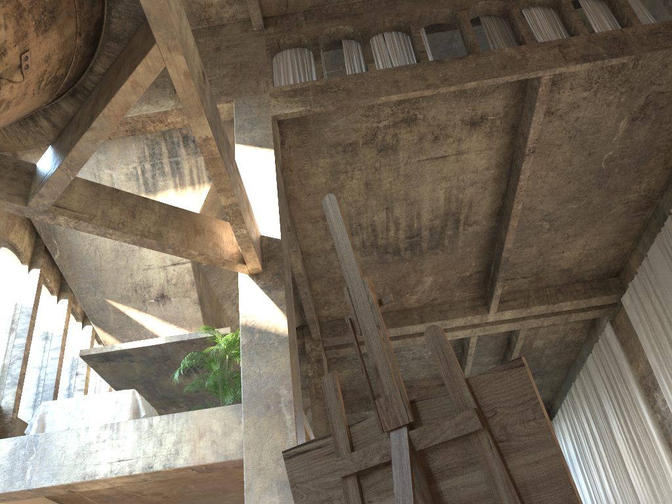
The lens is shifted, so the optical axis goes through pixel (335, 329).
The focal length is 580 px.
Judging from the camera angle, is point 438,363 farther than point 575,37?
No

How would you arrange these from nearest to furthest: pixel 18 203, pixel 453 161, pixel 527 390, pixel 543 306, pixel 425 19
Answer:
pixel 527 390 < pixel 18 203 < pixel 425 19 < pixel 453 161 < pixel 543 306

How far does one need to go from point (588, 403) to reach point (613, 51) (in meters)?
12.1

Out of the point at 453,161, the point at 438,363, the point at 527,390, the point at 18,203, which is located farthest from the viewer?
the point at 453,161

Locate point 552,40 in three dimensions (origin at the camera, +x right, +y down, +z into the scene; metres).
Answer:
(3.53, -4.73, 9.43)

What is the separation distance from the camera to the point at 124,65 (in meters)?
5.29

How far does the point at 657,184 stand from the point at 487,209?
3.71m

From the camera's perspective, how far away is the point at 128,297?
10262mm

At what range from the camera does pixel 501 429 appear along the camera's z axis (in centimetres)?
123

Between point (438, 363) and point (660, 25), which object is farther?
point (660, 25)

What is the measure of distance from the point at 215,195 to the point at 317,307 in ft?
18.0

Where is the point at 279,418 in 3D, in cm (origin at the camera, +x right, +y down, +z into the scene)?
(-65, 101, 657)

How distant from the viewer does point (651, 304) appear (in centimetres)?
1360

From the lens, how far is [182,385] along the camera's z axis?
11.2 meters

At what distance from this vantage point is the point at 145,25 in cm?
523

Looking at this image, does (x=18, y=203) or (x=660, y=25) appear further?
(x=660, y=25)

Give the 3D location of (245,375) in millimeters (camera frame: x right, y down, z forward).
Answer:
(-1080, 539, 6903)

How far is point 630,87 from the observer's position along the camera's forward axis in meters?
10.2

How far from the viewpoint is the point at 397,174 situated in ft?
37.4

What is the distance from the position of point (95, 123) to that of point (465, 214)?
8.86 meters

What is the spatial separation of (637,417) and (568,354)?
167 inches

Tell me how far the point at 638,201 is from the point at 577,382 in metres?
7.94
